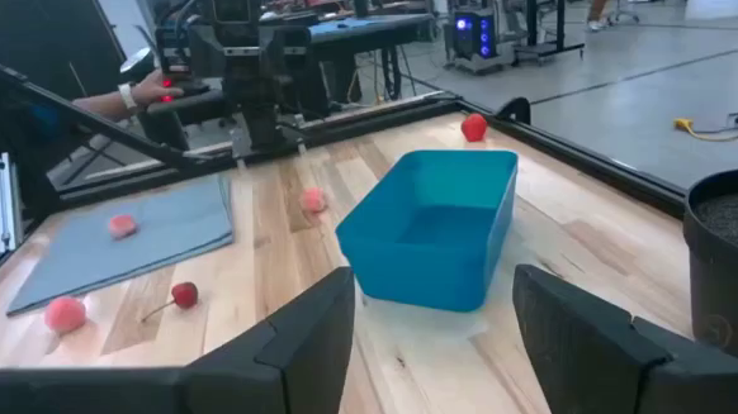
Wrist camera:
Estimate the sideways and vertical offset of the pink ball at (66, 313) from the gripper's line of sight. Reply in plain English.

Correction is 318 mm left and 168 mm down.

